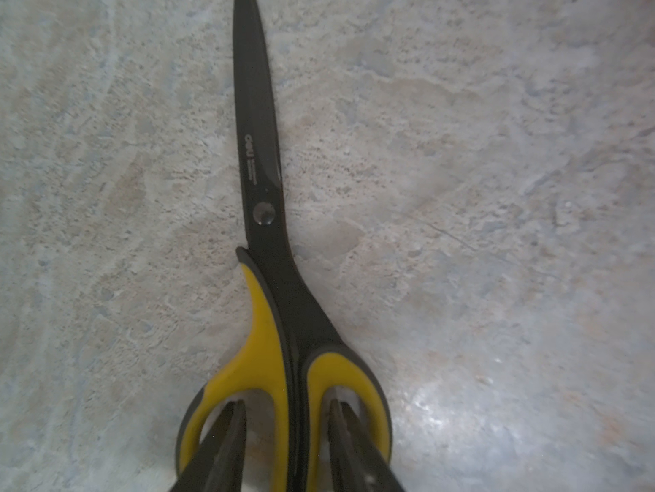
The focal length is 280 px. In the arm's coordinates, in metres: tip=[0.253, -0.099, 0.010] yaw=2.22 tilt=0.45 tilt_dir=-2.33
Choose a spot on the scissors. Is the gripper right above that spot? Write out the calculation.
Scissors: at (295, 359)
Going straight down, the gripper lands at: (292, 405)
Error right in the image: about 0.001 m
Error up in the image: about 0.018 m
Image right, in the arm's axes = (cos(yaw), sin(yaw)) = (cos(2.22), sin(2.22)) = (-0.605, 0.797)
Image up, in the arm's axes = (-sin(yaw), cos(yaw)) = (-0.797, -0.605)
Move = error right * image right + error up * image up = 0.001 * (-0.605, 0.797) + 0.018 * (-0.797, -0.605) = (-0.015, -0.010) m
Goal = tip + move = (0.253, -0.099) + (-0.015, -0.010) = (0.238, -0.109) m
Distance to move = sqrt((-0.015)^2 + (-0.010)^2) = 0.018 m
Lined up (within 0.02 m)? 0.018 < 0.02, so yes
